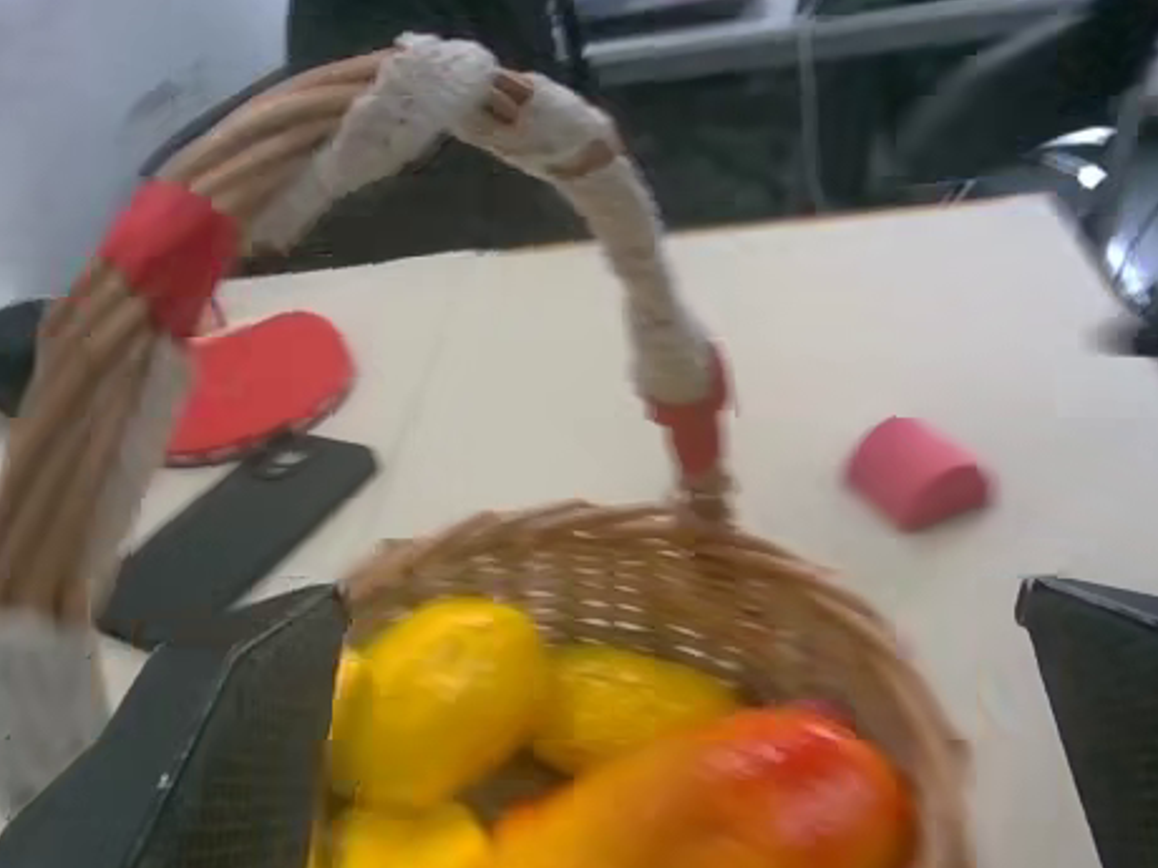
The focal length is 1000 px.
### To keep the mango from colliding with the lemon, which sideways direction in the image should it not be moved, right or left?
left

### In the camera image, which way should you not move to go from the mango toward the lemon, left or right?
right

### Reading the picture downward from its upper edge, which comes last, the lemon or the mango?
the mango

